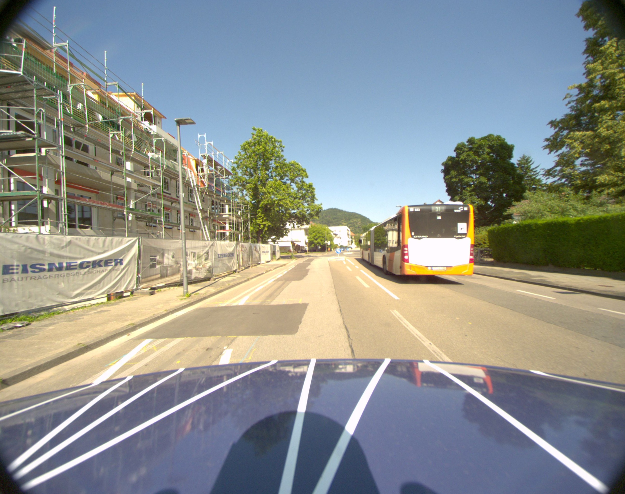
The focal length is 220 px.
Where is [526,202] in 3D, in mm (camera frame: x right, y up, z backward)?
(12120, 2674, -12531)

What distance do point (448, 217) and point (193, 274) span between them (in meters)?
10.3

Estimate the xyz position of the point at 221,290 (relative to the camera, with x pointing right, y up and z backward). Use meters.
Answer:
(-3.84, -1.71, -9.15)

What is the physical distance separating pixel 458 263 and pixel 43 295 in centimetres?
1151

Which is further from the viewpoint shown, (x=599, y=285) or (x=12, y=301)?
(x=599, y=285)

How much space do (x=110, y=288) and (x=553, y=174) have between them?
2600 cm

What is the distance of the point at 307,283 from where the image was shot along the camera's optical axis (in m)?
10.4

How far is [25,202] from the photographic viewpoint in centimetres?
855

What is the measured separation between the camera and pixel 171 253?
28.5ft

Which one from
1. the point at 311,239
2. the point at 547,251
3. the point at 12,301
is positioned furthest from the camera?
the point at 311,239

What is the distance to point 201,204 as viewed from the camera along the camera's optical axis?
76.2 feet

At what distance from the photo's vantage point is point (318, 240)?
6318 cm

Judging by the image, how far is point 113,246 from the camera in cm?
672

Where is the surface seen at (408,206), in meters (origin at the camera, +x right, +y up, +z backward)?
(3.32, 1.48, -7.67)

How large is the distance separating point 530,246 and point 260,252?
19.1 metres

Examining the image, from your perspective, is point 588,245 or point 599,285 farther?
point 588,245

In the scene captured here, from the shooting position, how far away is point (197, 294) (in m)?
8.29

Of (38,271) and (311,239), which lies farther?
(311,239)

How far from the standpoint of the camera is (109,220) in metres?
13.5

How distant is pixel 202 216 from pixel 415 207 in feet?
59.9

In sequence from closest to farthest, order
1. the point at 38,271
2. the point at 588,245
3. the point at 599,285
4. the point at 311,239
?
1. the point at 38,271
2. the point at 599,285
3. the point at 588,245
4. the point at 311,239

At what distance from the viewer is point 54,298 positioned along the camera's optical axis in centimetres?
542

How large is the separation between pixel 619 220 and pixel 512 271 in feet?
13.7
